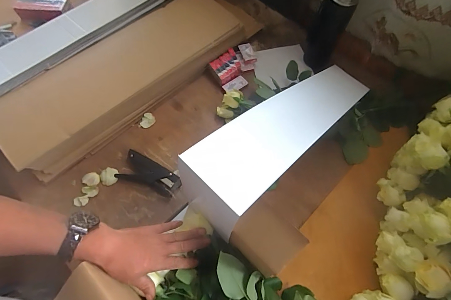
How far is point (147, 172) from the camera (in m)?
0.605
